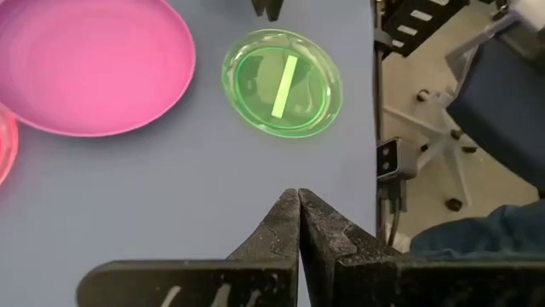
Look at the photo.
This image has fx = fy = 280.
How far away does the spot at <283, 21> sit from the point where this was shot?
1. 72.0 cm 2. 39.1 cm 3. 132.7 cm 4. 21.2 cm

2

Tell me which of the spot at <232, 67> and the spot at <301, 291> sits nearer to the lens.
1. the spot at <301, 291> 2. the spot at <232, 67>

1

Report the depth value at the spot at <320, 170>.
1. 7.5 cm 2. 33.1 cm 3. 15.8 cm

2

